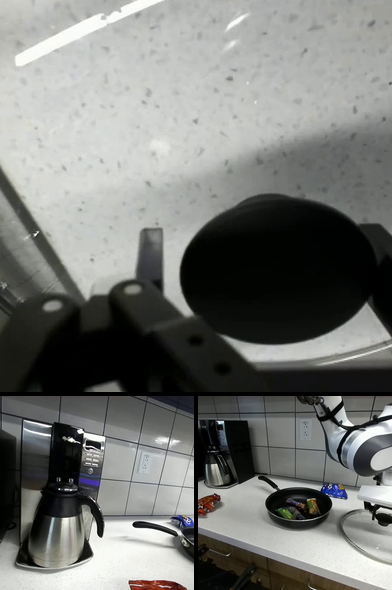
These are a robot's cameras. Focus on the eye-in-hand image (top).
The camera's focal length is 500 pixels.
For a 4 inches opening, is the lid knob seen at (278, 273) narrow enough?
Yes.
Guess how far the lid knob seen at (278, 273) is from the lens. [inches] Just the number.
5.9
